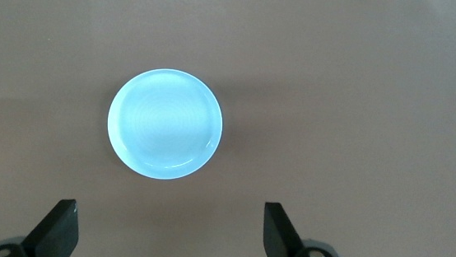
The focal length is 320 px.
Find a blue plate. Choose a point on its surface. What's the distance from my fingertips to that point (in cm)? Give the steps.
Where the fingertips would meet: at (173, 209), depth ≈ 16.4 cm
Blue plate: at (164, 114), depth ≈ 53.1 cm
Forward = object depth − fingertip depth = 53.1 − 16.4 = 36.7 cm
Right of the fingertips ≈ -4.0 cm
Down from the fingertips ≈ -2.4 cm
Total distance = √(forward² + right² + down²) = √(36.7² + (-4.0)² + (-2.4)²) = 37.0 cm
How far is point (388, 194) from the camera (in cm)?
58.4
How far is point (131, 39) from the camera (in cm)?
50.8
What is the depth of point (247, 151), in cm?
55.3
